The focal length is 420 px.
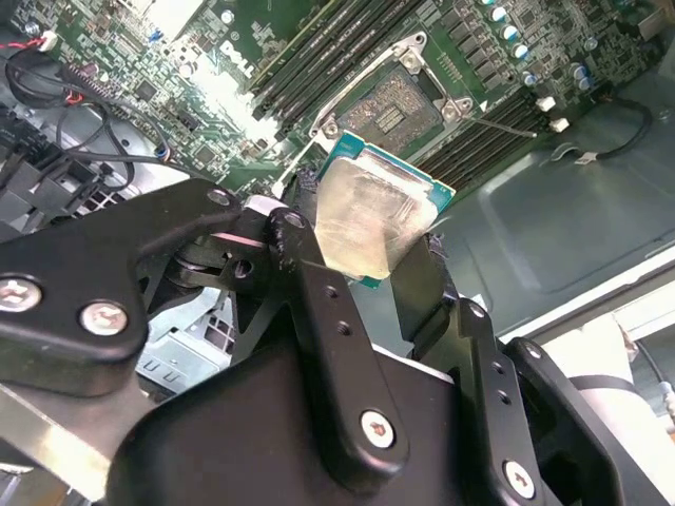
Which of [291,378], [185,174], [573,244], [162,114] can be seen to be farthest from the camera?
[185,174]

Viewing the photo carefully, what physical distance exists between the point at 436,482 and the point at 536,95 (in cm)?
27.6

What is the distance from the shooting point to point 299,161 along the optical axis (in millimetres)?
321

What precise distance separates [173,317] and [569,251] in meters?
0.266

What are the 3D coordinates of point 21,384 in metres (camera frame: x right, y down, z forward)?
(-0.042, 0.018, 0.056)

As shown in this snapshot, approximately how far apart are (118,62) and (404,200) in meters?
0.245

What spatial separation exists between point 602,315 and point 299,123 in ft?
0.737

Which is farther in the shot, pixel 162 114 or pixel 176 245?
pixel 162 114

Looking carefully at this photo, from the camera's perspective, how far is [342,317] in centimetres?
8.1

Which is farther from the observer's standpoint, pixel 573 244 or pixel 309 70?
pixel 309 70

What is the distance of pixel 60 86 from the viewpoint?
28.5 cm

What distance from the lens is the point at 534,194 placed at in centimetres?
29.0

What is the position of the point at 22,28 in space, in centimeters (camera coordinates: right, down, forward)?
(-20.3, -14.4, 26.9)

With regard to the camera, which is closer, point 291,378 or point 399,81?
point 291,378

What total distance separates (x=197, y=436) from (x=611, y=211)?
0.254 m

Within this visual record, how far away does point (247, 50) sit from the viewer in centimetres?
27.5

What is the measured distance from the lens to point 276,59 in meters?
0.276

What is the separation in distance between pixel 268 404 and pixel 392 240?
3.73 inches

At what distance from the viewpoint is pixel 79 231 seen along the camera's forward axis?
7.4 centimetres

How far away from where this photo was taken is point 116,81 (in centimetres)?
28.8

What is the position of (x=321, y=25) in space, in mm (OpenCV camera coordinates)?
(-9, -142, 263)

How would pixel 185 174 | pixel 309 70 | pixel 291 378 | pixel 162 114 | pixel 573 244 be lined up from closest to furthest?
1. pixel 291 378
2. pixel 573 244
3. pixel 309 70
4. pixel 162 114
5. pixel 185 174

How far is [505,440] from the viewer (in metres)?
0.074
